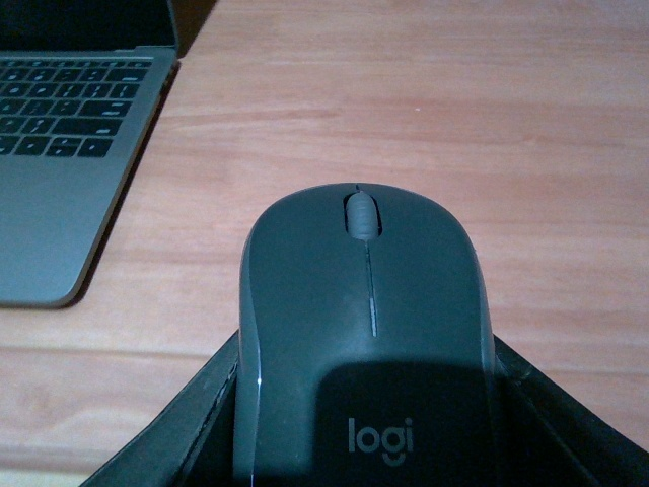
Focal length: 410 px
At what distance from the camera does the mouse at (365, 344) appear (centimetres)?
7.5
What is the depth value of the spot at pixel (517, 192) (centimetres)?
23.6
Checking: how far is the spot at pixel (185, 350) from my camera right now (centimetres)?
17.8
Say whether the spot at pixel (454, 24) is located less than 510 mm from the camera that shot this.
yes
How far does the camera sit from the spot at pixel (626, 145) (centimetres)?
25.9
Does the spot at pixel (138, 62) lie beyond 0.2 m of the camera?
yes
